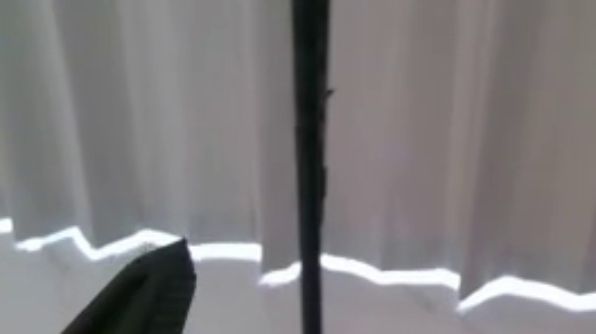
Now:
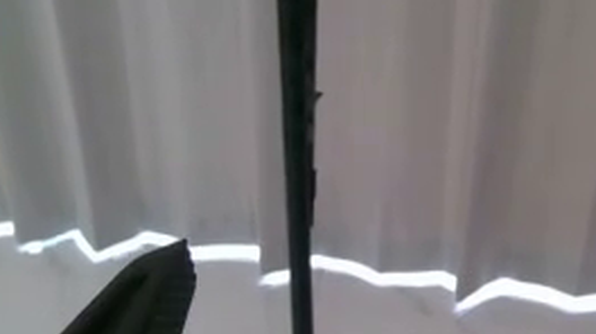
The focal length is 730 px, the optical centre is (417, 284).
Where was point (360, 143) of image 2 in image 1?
[362, 140]
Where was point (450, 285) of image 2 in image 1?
[453, 283]
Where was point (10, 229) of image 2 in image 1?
[8, 226]
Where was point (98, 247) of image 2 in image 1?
[97, 244]
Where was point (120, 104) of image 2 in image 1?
[121, 101]
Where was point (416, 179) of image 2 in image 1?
[419, 177]
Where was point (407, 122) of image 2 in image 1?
[410, 120]
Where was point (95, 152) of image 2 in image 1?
[96, 149]
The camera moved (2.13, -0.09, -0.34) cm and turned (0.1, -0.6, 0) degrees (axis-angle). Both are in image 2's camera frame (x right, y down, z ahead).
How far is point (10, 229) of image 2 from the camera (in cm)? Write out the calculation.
Match in image 1: (8, 226)
Lens distortion: too large to triangulate
Depth ≈ 158.9 cm
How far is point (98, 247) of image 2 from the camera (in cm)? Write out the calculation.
Match in image 1: (97, 244)
Lens distortion: small
With the camera's turn undone = (97, 244) rotated by (-0.1, 0.6, 0) degrees = (106, 245)
Parallax in x = 106 - 98 = 8 px, too small to triangulate
Depth ≈ 155.5 cm
